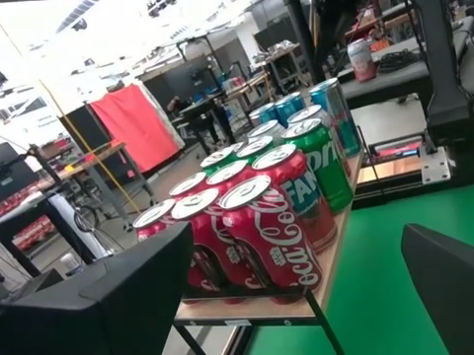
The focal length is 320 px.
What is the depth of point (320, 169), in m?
0.397
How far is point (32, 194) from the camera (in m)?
2.761
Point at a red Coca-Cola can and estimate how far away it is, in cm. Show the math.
Pixel: (263, 223)
Endpoints: (240, 184), (299, 285)
Size in the image = √((299 - 240)² + (285 - 184)²) = 117 px
Physical size ≈ 11.0 cm
Distance = focal length · physical size / size in the image = 320 · 11.0 / 117 = 30.1 cm
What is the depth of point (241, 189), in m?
0.307
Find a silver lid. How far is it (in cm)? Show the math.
Pixel: (195, 202)
Endpoints: (172, 214), (217, 192)
Size in the image = √((217 - 172)² + (214 - 192)²) = 50 px
Physical size ≈ 5.2 cm
Distance = focal length · physical size / size in the image = 320 · 5.2 / 50 = 33.3 cm
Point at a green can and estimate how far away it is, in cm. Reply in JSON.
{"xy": [307, 133], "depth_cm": 38.5}
